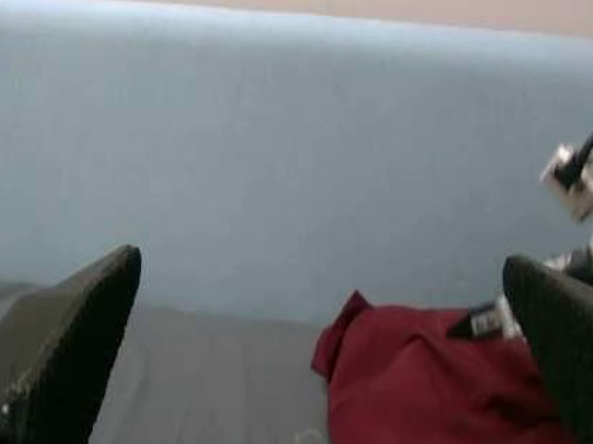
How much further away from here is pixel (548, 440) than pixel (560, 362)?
Estimated 12.0 inches.
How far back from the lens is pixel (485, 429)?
Looks like 16.7 inches.
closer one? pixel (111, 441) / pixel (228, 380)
I'd say pixel (111, 441).
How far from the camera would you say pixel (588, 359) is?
I'd estimate 3.7 inches.
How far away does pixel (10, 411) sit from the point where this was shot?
Approximately 2.8 inches.
